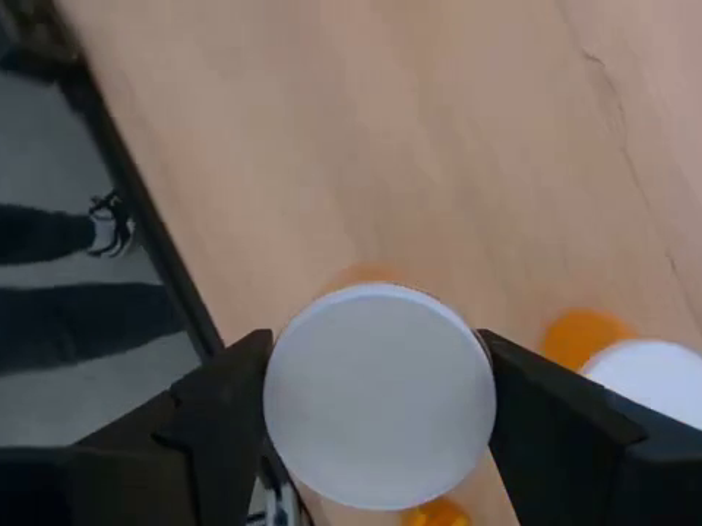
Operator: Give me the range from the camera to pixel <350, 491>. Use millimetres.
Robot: The depth is 91 mm.
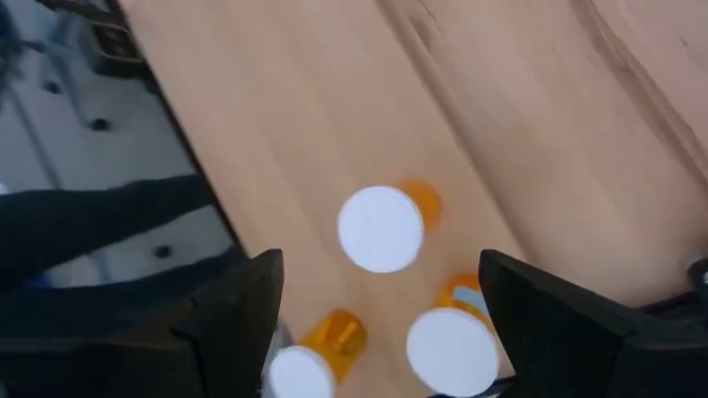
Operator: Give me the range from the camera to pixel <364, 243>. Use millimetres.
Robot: The depth is 185 mm.
